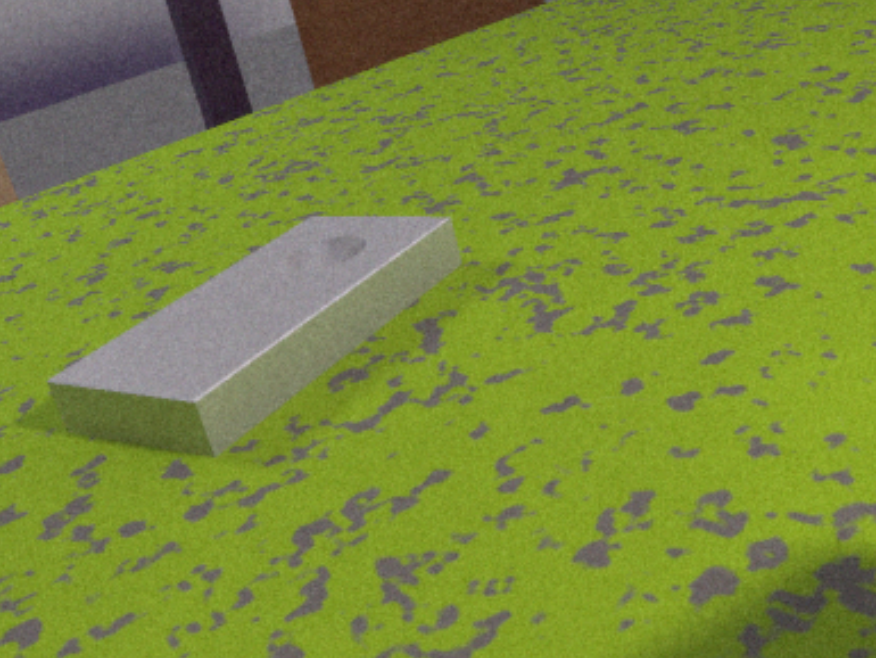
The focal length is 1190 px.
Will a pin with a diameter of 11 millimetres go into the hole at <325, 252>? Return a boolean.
true
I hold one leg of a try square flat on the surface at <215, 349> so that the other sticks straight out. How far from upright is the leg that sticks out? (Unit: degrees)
0
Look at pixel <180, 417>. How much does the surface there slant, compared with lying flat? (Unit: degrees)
90
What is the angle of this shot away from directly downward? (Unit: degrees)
66
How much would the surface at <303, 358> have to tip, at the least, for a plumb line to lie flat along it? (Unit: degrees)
0
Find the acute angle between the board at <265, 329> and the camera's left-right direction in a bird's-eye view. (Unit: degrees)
55
